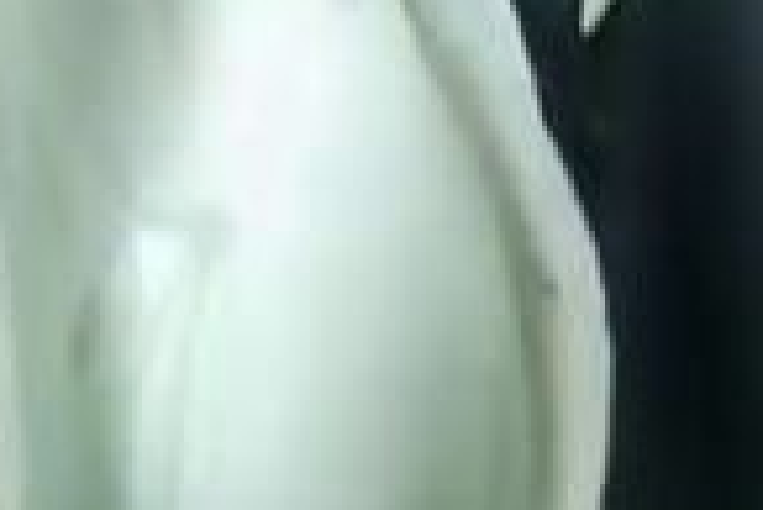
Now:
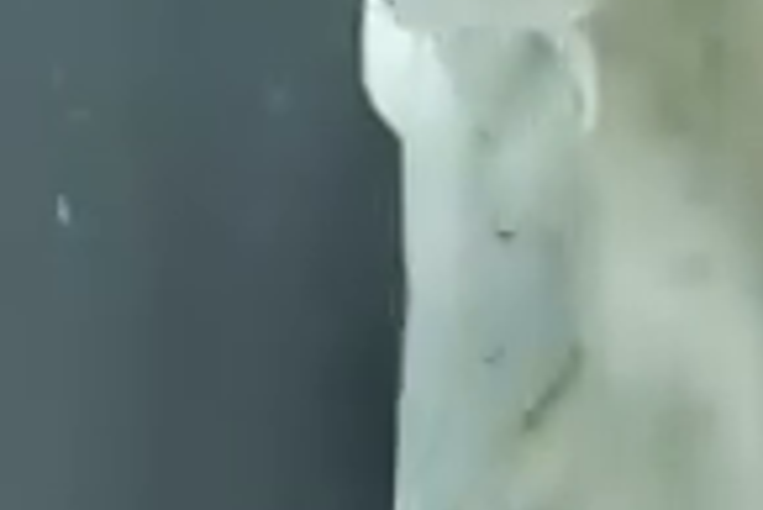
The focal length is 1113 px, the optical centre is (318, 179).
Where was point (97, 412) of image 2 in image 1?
out of view
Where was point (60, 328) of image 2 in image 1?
out of view
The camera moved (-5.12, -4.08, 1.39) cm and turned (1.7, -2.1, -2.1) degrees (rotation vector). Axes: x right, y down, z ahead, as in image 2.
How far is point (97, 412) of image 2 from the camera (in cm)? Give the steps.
In image 1: out of view, so can't triangulate
Depth by eye ≈ 21.3 cm
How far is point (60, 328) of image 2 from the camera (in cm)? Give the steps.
In image 1: out of view, so can't triangulate
Depth by eye ≈ 21.8 cm
